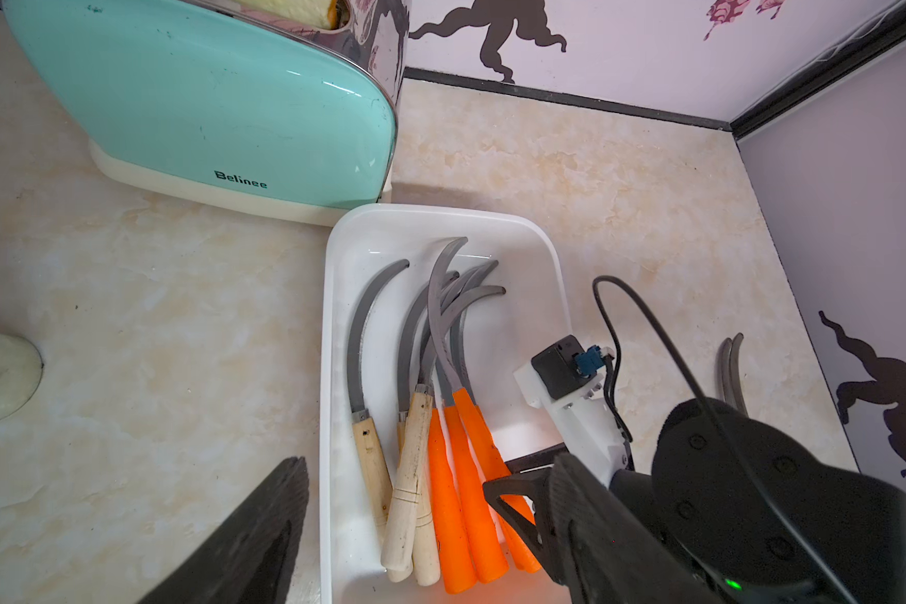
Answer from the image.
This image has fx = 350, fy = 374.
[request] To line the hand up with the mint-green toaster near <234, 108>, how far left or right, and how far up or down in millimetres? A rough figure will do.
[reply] Depth aside, aligning with the mint-green toaster near <234, 108> needs a move of 131 mm to the left and 80 mm up.
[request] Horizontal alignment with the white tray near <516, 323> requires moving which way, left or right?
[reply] Compared with the jaws, the white tray near <516, 323> is off to the right.
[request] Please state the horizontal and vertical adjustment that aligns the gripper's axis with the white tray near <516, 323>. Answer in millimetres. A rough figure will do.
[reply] The alignment correction needed for the white tray near <516, 323> in the tool frame is 110 mm to the right and 143 mm down.
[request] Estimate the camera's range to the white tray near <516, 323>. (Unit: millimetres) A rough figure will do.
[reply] The white tray near <516, 323> is at a depth of 416 mm.
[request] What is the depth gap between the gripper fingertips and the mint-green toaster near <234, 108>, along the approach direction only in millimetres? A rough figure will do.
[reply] The along-axis distance from the fingertips to the mint-green toaster near <234, 108> works out to 199 mm.
